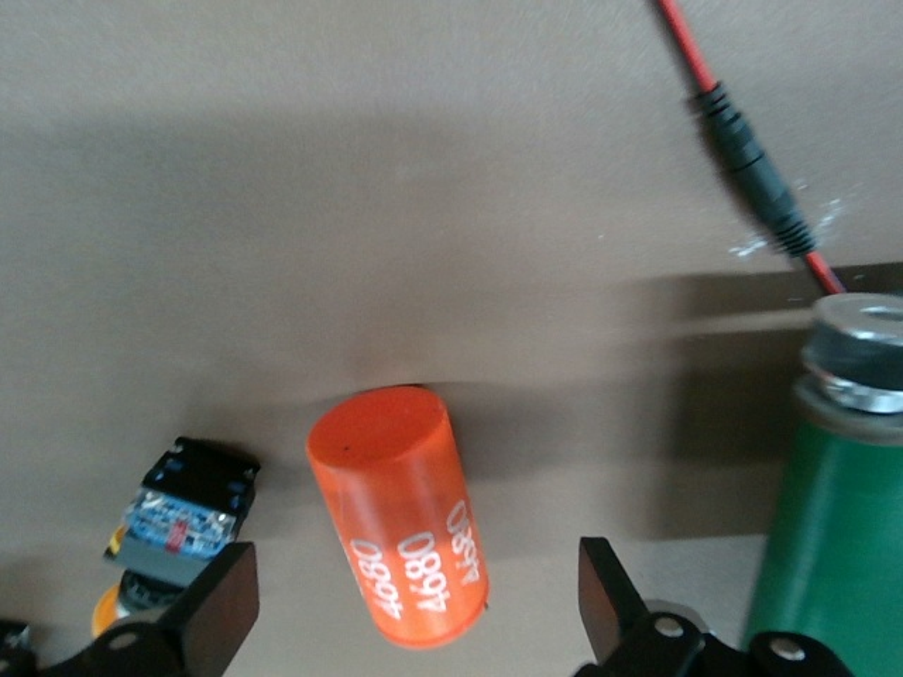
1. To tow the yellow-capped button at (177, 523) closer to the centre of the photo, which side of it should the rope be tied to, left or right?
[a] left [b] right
b
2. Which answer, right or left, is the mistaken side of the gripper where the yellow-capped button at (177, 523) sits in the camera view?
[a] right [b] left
a
